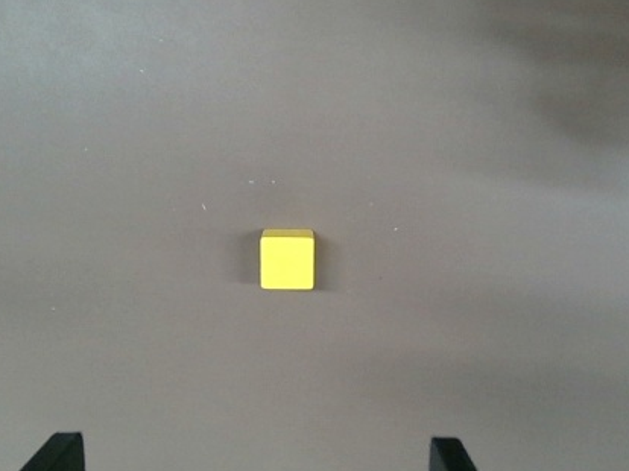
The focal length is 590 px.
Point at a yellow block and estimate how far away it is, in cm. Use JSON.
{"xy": [286, 249], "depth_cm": 54.6}
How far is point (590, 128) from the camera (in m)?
0.570
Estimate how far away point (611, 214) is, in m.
0.585
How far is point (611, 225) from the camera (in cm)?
58.7
